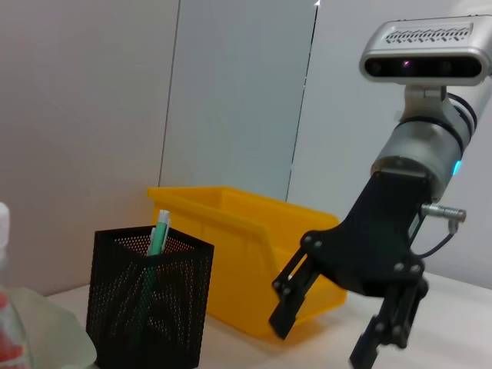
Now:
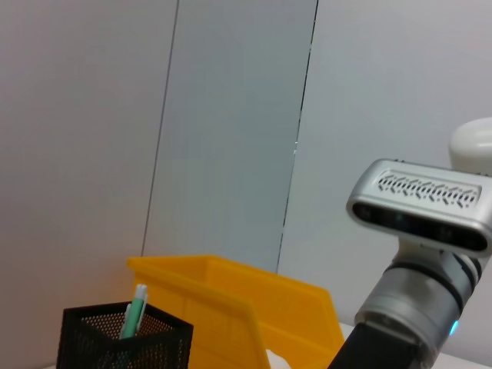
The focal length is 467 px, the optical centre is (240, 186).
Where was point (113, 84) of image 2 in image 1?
[125, 15]
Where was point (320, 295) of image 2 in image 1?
[329, 221]
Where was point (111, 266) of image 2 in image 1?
[131, 196]
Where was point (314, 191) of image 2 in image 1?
[323, 124]
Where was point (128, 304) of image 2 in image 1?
[153, 227]
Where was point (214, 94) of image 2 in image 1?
[225, 25]
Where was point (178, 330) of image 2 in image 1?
[200, 250]
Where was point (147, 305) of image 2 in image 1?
[170, 228]
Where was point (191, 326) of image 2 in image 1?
[212, 246]
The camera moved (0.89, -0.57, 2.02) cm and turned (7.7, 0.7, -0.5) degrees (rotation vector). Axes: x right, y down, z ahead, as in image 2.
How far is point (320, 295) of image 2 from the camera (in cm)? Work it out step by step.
Match in image 1: (329, 221)
Lens distortion: small
Without the rotation = (329, 221) rotated by (-7.7, -0.7, 0.5) degrees = (324, 286)
Disparity in y = 286 − 295 = -9 px, too small to triangulate
Depth by eye ≈ 52.5 cm
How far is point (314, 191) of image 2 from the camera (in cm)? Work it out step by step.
Match in image 1: (323, 124)
Lens distortion: small
Without the rotation = (323, 124) rotated by (-7.7, -0.7, 0.5) degrees = (317, 188)
Disparity in x = 317 − 314 = 3 px, too small to triangulate
Depth by eye ≈ 93.4 cm
